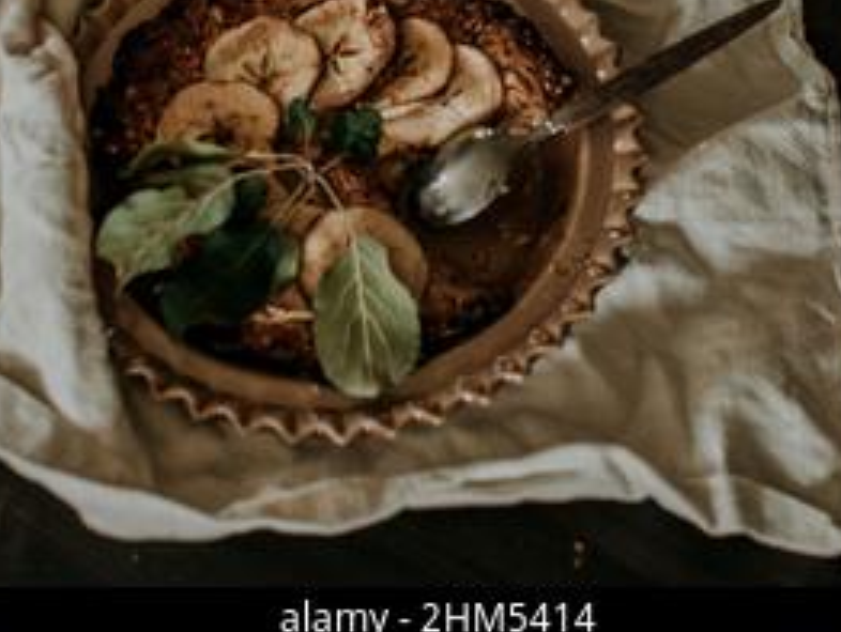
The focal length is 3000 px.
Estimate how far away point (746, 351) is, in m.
1.471
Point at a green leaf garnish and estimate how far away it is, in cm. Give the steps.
Pixel: (364, 322)
Opposite edges: (357, 239), (370, 396)
Size in the image = sqrt((370 - 357)^2 + (396 - 239)^2) = 158 px
Real size ≈ 7.4 cm
Depth = focal length * real size / size in the image = 3000 * 7.4 / 158 = 140.5 cm
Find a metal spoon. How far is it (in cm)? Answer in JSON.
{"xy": [502, 149], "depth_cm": 146.8}
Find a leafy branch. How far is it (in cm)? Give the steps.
Pixel: (258, 248)
Opposite edges: (123, 174), (418, 325)
Size in the image = sqrt((418 - 123)^2 + (325 - 174)^2) = 331 px
Real size ≈ 15.7 cm
Depth = focal length * real size / size in the image = 3000 * 15.7 / 331 = 142.3 cm
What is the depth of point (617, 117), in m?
1.501
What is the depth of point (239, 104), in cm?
148.4
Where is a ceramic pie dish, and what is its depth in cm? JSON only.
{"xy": [540, 210], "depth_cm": 149.3}
